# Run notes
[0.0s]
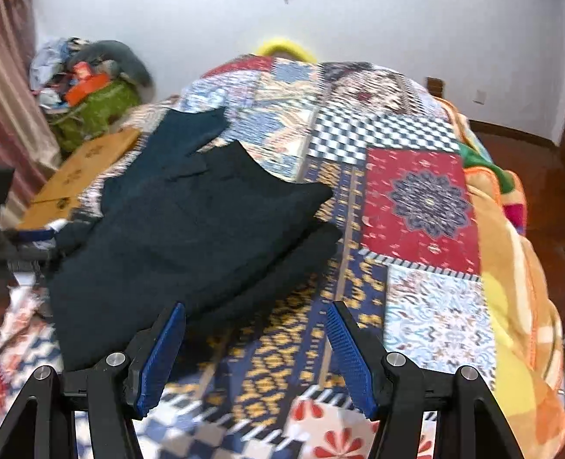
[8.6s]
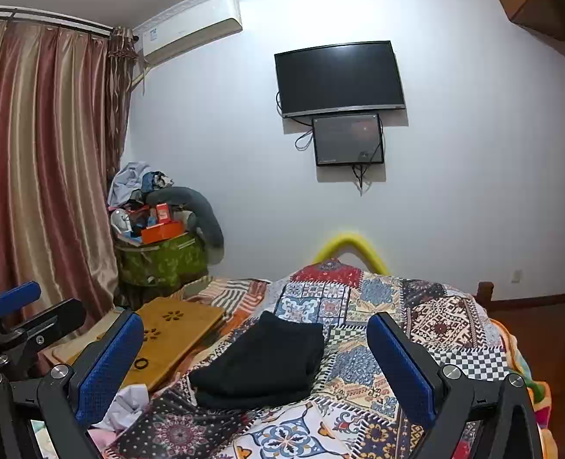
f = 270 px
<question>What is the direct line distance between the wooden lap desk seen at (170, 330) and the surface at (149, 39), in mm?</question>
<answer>approximately 2121 mm</answer>
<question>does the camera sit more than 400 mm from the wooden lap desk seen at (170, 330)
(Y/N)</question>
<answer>Y</answer>
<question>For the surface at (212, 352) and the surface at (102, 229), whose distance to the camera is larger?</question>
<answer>the surface at (102, 229)</answer>
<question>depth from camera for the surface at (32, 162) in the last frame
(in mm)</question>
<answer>approximately 1030 mm</answer>
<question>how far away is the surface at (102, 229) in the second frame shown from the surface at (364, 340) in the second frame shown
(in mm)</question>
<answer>approximately 1726 mm</answer>
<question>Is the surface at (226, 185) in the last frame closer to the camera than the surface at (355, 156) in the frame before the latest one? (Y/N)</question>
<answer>N</answer>
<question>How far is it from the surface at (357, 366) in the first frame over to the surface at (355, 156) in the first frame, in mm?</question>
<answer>approximately 364 mm</answer>
